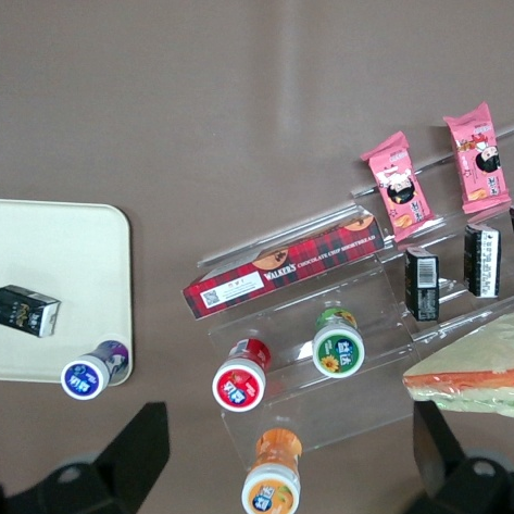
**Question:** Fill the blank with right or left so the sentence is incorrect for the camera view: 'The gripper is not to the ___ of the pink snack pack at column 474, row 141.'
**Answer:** left

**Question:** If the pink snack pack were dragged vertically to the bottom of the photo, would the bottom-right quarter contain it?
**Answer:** yes

